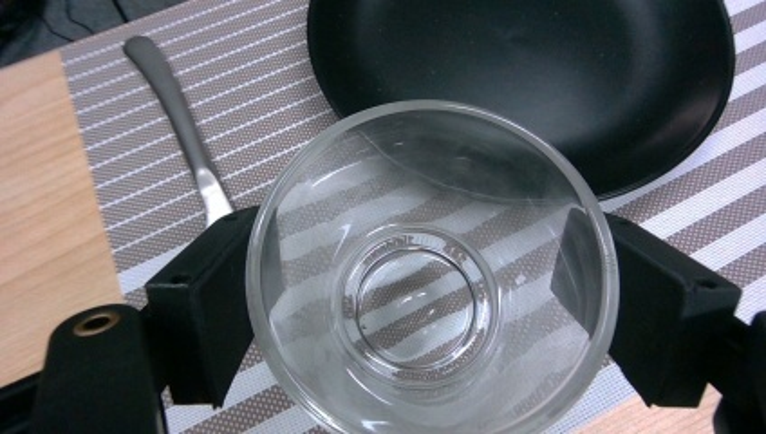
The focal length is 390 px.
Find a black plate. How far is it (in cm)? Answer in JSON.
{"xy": [604, 73], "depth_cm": 20.9}
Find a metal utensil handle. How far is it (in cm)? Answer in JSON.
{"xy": [141, 49], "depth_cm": 22.5}
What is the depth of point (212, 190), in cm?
19.5
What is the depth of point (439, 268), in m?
0.159
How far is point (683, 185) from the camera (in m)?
0.193
